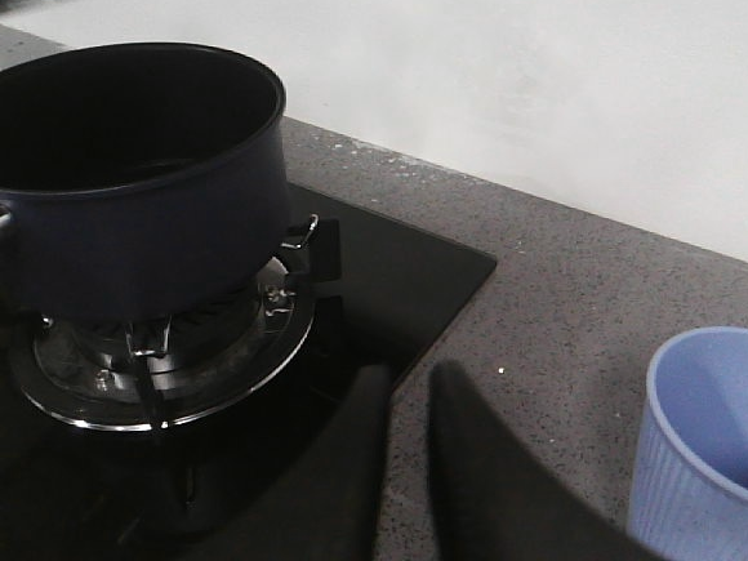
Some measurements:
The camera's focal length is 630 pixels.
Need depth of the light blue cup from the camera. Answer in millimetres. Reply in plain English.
The light blue cup is at a depth of 210 millimeters.

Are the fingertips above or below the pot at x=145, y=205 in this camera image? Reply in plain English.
The fingertips appear below the pot at x=145, y=205 in the camera image.

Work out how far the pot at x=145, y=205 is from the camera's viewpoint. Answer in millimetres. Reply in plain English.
From the lens, the pot is about 267 millimeters away.

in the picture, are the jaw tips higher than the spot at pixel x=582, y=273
No.

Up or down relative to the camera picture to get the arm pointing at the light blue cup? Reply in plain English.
For pointing at the light blue cup, the required shift in the wrist image is down.

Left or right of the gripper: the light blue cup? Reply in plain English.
The side of the gripper that the light blue cup is on is the right.

